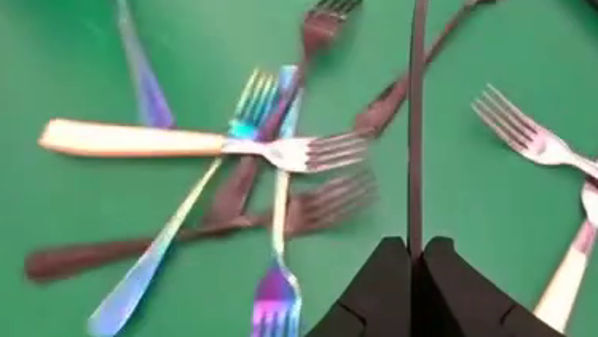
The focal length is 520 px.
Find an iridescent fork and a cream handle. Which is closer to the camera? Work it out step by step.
Iridescent fork: at (112, 313), depth ≈ 27.9 cm
Cream handle: at (74, 138), depth ≈ 32.7 cm
Compare the depths: 27.9 < 32.7
Closer to the camera: iridescent fork
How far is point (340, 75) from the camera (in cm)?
35.5
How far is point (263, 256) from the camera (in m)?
0.297
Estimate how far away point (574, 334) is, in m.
0.273
